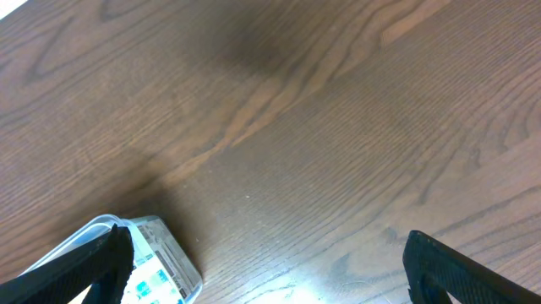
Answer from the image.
### How much approach distance remains between the fingertips and the container located at (164, 282)?
A: 0.19 meters
B: 0.12 meters
C: 0.08 meters
B

### How should I move — left/right, up/down — so the gripper aims at the container located at (164, 282)?
A: left by 0.11 meters; down by 0.16 meters
B: right by 0.11 meters; down by 0.16 meters
C: right by 0.11 meters; up by 0.16 meters
D: left by 0.11 meters; up by 0.16 meters
A

